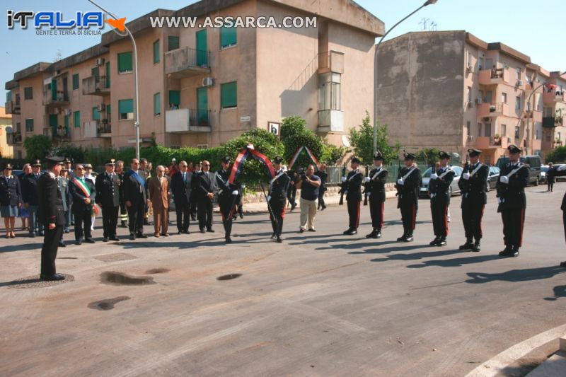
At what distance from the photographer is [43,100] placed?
41.9m

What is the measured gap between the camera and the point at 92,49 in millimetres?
35469

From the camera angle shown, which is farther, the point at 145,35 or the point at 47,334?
the point at 145,35

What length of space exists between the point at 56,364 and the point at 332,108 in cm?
2480

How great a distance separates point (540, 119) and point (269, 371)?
57886mm

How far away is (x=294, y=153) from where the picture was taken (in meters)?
22.2

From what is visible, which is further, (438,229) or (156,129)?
(156,129)

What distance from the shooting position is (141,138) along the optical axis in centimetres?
3002

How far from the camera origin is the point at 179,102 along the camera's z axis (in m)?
28.6

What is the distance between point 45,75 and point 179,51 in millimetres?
23349

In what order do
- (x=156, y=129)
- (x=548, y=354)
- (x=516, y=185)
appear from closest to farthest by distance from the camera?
(x=548, y=354), (x=516, y=185), (x=156, y=129)

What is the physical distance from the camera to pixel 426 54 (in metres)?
39.8

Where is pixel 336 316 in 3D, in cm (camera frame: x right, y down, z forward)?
(64, 154, 556)

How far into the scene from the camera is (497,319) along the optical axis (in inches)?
215

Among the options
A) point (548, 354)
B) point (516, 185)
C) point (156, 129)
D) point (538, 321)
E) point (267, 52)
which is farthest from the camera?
point (156, 129)

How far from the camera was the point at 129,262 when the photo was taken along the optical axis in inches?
348

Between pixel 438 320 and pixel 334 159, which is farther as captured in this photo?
pixel 334 159

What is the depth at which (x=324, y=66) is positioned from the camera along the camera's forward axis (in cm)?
2745

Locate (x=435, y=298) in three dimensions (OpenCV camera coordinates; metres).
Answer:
(2.07, 1.49, 6.27)

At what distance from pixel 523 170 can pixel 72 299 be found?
827 centimetres

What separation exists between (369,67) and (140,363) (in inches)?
1161

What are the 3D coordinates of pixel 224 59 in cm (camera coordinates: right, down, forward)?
(-323, -712, 2561)

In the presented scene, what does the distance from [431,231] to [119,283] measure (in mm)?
8480
